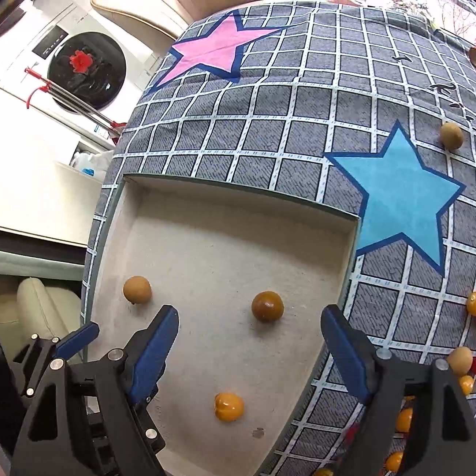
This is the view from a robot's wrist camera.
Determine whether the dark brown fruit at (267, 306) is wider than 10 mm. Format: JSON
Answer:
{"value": true}
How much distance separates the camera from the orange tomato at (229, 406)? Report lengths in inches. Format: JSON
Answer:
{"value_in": 5}
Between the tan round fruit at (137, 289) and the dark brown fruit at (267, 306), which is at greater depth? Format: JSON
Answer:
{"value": "tan round fruit"}
